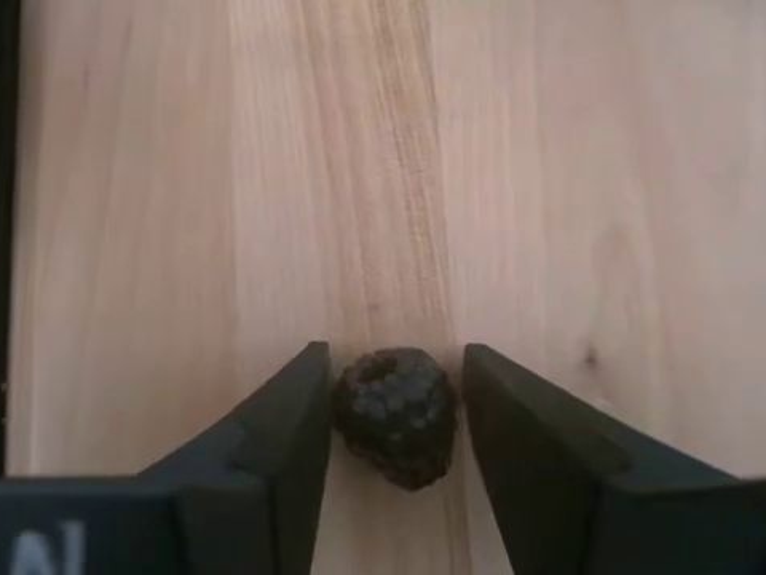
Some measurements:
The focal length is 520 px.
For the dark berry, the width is 21 millimeters.
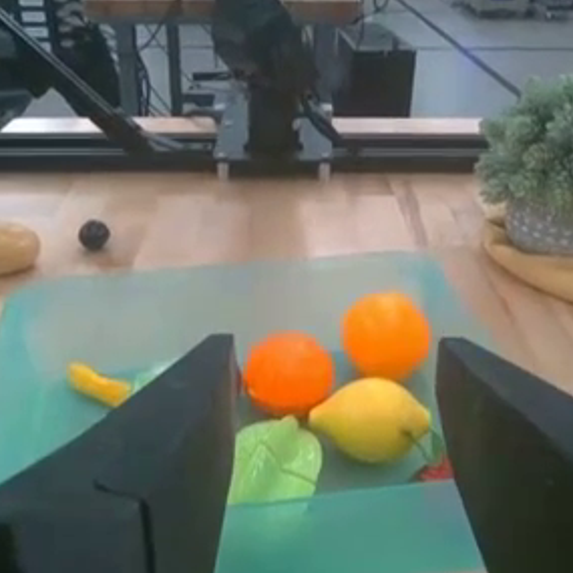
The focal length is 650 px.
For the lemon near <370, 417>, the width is 46 millimeters.
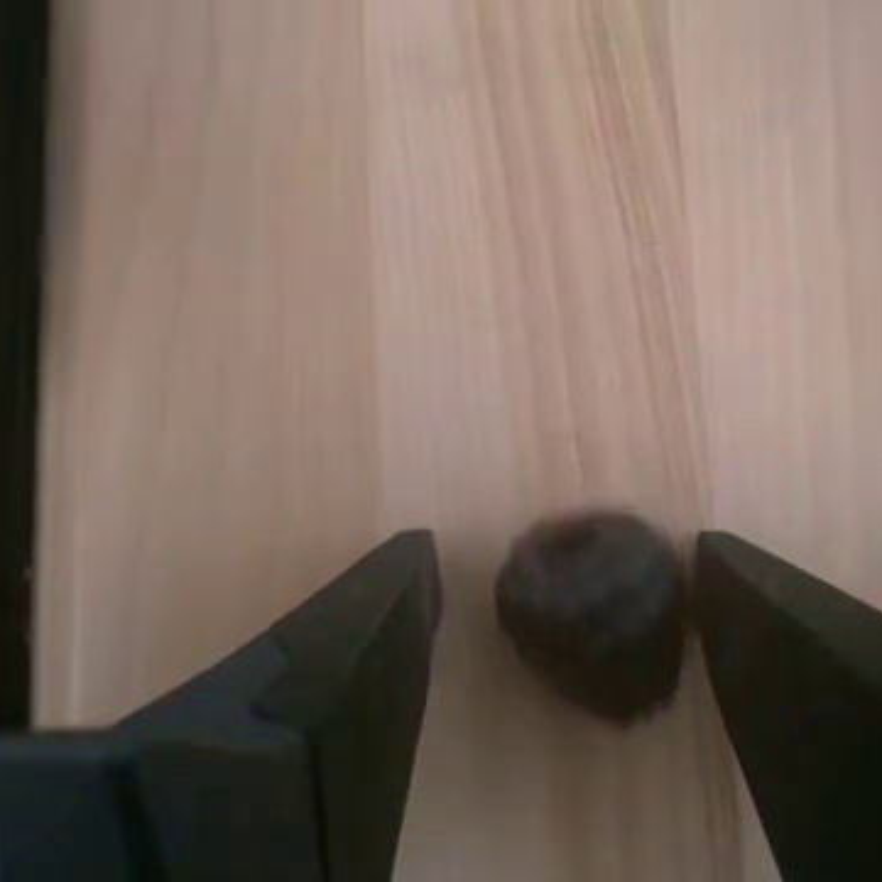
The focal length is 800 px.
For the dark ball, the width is 23 millimeters.
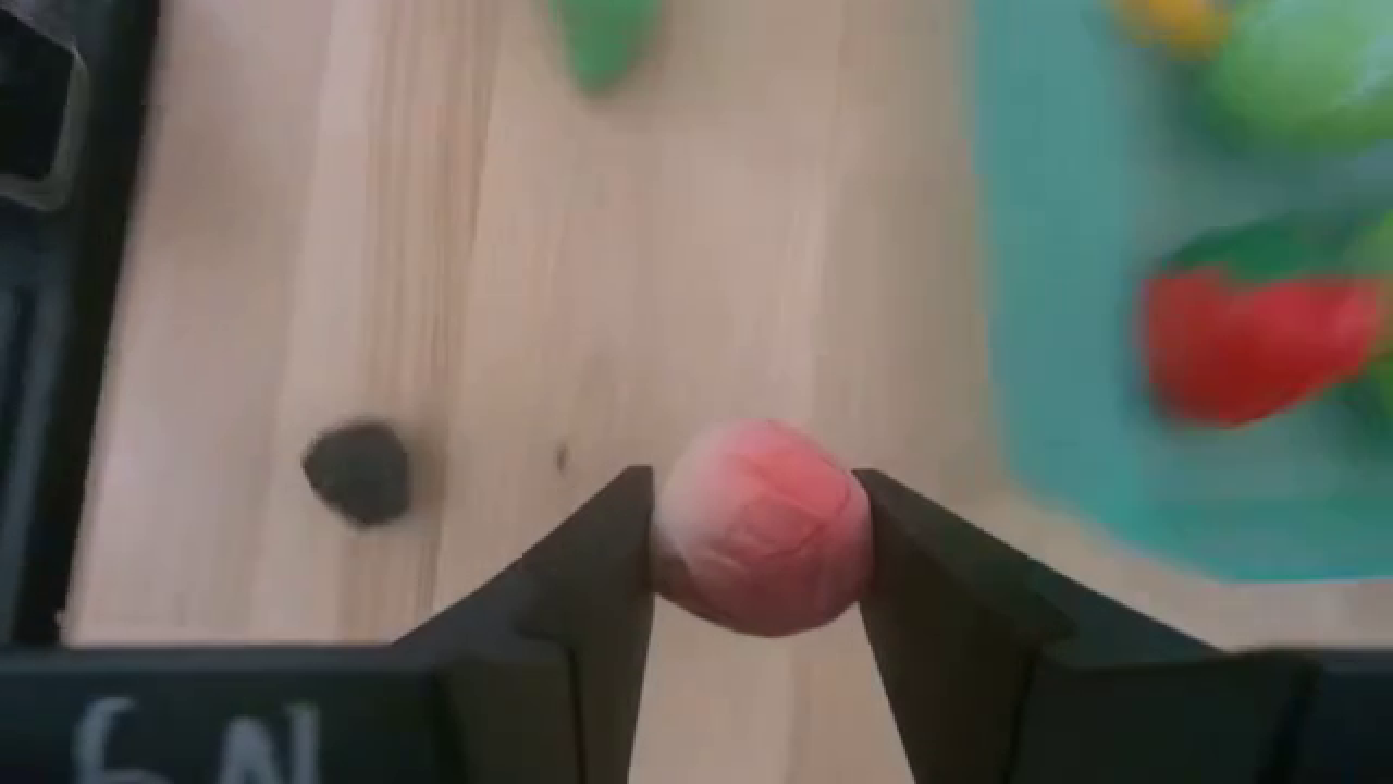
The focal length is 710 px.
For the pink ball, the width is 27 millimeters.
